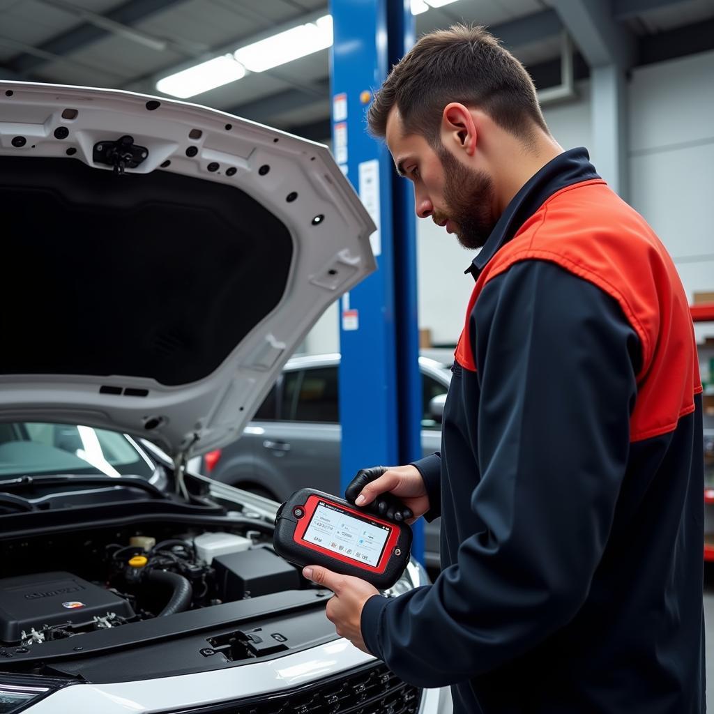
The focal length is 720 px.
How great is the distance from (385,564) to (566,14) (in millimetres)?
7042

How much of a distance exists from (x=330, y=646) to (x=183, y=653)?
0.32m

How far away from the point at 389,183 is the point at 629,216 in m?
2.29

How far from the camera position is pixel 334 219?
6.93ft

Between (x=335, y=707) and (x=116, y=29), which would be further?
(x=116, y=29)

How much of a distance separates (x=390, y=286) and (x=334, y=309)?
26.7 ft

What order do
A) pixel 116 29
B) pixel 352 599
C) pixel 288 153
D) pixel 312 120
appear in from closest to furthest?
1. pixel 352 599
2. pixel 288 153
3. pixel 116 29
4. pixel 312 120

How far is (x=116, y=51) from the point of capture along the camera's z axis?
339 inches

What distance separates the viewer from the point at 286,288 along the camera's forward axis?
2311mm

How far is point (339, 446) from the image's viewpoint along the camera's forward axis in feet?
16.3

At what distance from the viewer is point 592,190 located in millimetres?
1030

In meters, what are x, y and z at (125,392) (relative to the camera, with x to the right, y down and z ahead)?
(-0.78, 0.12, 2.43)

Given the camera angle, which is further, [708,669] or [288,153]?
[708,669]

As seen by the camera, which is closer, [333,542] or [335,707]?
[333,542]

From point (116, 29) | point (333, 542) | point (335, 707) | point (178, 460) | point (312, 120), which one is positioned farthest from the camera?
point (312, 120)

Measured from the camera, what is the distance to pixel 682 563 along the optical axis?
42.3 inches

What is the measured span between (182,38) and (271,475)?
556cm

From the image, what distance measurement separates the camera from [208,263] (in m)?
2.17

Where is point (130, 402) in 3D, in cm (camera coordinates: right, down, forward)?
(-76, 15, 243)

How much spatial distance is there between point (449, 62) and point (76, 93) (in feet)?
2.72

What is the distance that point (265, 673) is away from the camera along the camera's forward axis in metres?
1.48

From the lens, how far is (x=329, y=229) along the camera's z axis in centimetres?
214

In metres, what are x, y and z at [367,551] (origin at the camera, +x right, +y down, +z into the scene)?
(0.02, 0.35, 1.29)
